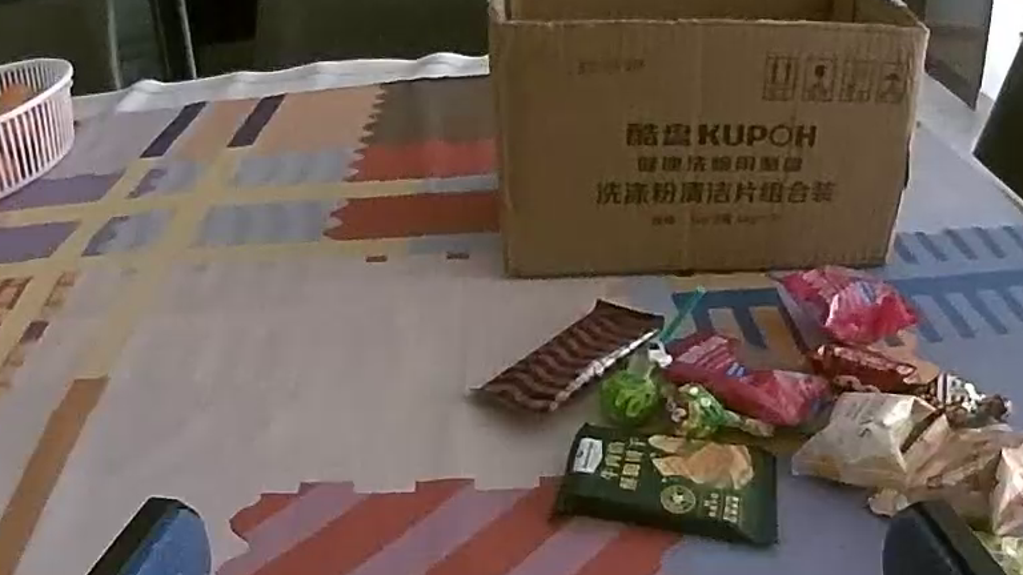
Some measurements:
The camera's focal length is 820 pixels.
Is a right pan the correct fix for the cardboard box seen at (685, 121) being off-centre?
[1] no
[2] yes
2
Suppose the length of the dark green cracker packet seen at (625, 475) minus the length of the cardboard box seen at (685, 121) came out above zero. Must something have gone wrong?
[1] no
[2] yes
2
If I pad the canvas so the cardboard box seen at (685, 121) ends up centred, which side needs the extra padding, left or right?
[1] right
[2] left
1
If a robot planned a grasp for the dark green cracker packet seen at (625, 475) assuming it was the size of the cardboard box seen at (685, 121), would it overestimate or underestimate the object's width?
[1] underestimate
[2] overestimate
2
